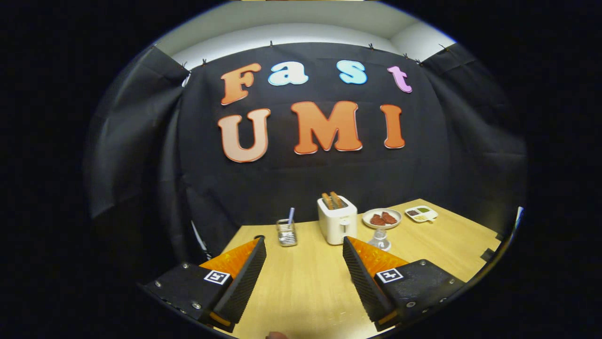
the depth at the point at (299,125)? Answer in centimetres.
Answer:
approximately 72.7 centimetres
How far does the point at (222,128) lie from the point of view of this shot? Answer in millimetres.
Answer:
approximately 701 millimetres
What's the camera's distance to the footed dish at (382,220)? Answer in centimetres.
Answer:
approximately 64.9 centimetres
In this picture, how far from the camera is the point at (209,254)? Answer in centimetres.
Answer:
approximately 72.5 centimetres
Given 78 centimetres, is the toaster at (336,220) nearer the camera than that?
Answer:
yes
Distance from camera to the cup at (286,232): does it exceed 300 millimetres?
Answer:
yes
